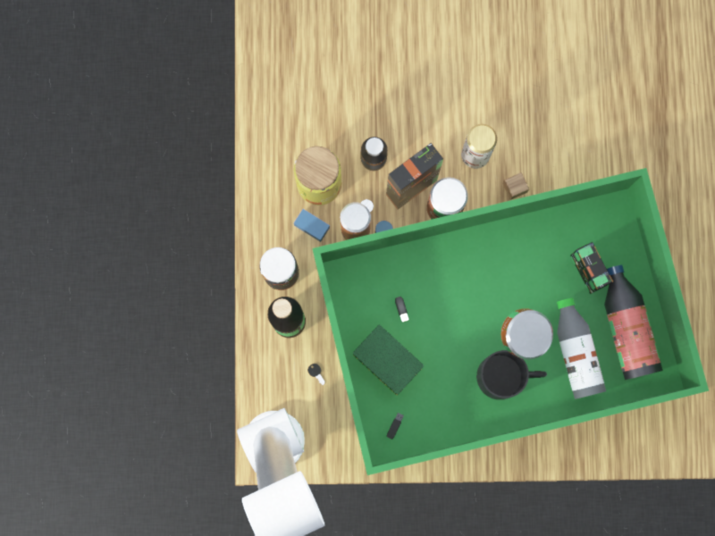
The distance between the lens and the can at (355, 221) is 7.4 feet.
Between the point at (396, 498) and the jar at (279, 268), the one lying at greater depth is the point at (396, 498).
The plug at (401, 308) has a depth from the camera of 7.7 feet.
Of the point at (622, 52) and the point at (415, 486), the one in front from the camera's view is the point at (622, 52).
